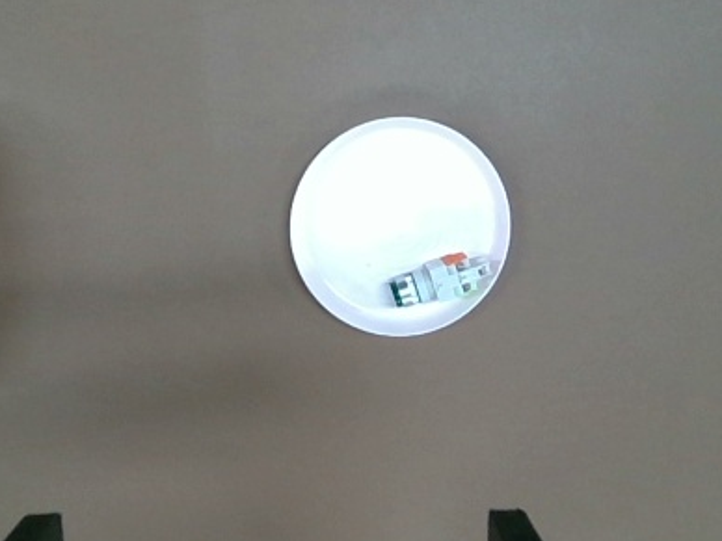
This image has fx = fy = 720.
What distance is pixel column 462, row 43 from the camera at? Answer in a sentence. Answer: Pixel column 462, row 43 lies at roughly 59.9 cm from the camera.
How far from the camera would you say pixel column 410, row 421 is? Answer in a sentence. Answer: Pixel column 410, row 421 appears at a camera distance of 65.1 cm.
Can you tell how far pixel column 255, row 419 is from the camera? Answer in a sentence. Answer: The estimated depth of pixel column 255, row 419 from the camera is 64.7 cm.
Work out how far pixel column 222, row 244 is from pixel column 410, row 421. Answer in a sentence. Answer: The direct distance between pixel column 222, row 244 and pixel column 410, row 421 works out to 23.0 cm.
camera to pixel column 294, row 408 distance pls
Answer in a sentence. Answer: The camera's distance to pixel column 294, row 408 comes out to 64.6 cm.
